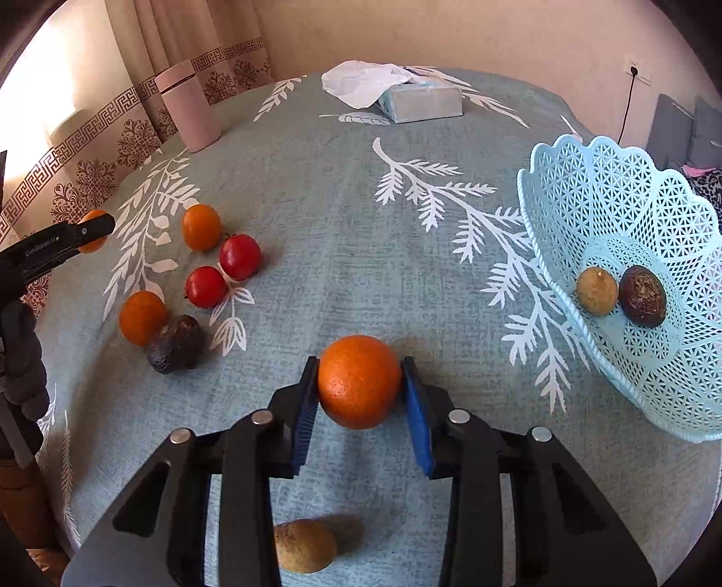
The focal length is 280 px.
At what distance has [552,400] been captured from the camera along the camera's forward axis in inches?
4.10

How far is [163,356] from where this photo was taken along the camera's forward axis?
0.125 m

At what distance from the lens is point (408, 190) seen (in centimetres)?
20.1

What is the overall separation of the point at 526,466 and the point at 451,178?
0.213 metres

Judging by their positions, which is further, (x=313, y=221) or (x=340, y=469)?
(x=313, y=221)

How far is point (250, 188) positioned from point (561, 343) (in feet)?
0.920

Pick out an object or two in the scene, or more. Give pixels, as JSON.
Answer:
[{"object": "basket", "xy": [587, 181]}]

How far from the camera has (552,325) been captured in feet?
0.413

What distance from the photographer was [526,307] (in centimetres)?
13.4

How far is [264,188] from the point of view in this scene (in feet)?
0.783

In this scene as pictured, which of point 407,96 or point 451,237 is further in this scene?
point 407,96

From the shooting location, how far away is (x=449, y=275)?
15.5 centimetres

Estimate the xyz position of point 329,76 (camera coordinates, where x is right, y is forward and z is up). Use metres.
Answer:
(-0.036, 0.274, 0.284)

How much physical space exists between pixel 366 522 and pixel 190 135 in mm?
513

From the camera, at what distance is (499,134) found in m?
0.242

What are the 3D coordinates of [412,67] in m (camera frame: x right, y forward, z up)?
(0.099, 0.366, 0.412)

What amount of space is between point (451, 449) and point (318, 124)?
0.359m
